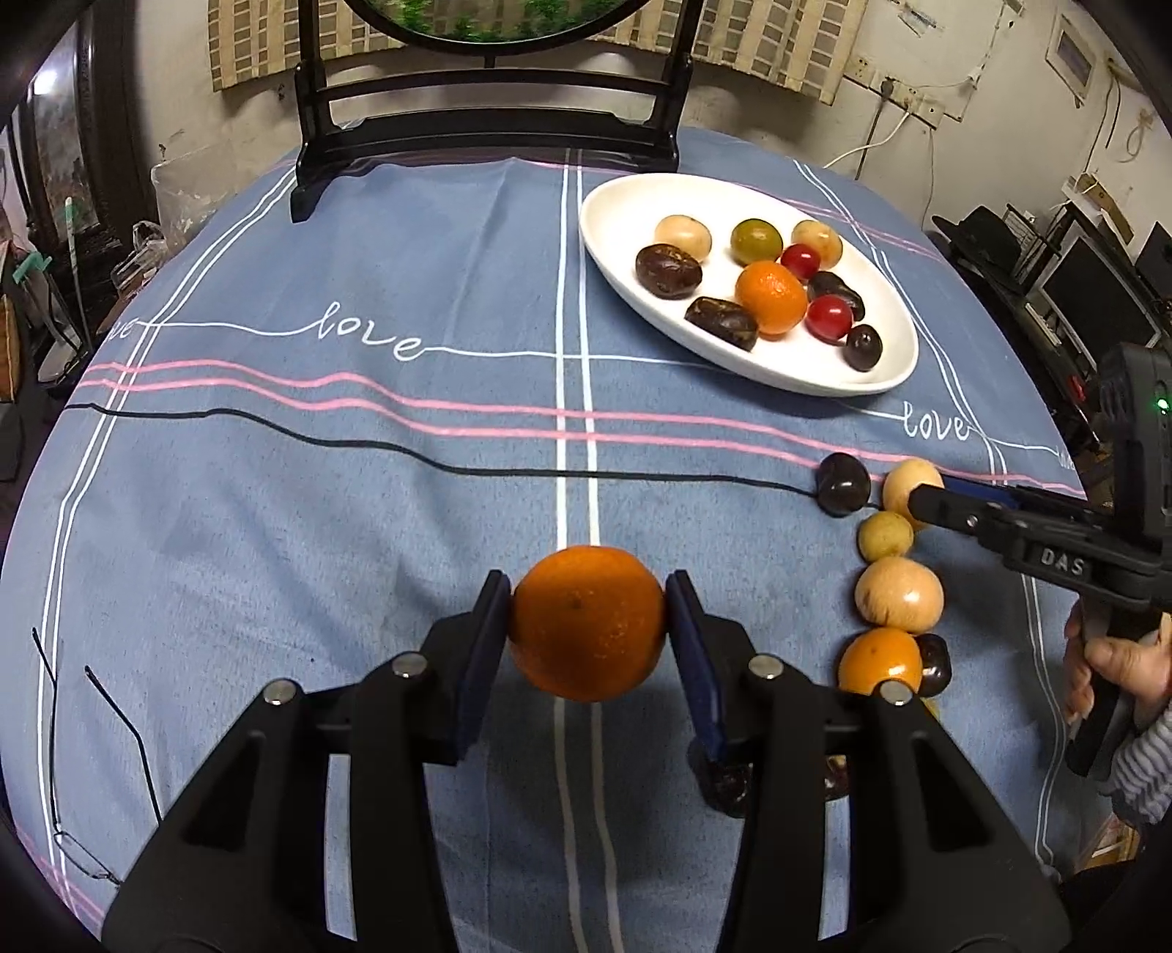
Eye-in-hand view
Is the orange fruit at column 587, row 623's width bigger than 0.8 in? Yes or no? Yes.
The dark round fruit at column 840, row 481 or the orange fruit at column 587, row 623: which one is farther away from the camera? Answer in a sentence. Measured from the camera, the farther of the dark round fruit at column 840, row 481 and the orange fruit at column 587, row 623 is the dark round fruit.
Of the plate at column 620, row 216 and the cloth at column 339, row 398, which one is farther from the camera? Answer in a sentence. Comparing the cloth at column 339, row 398 with the plate at column 620, row 216, the object at greater depth is the plate.
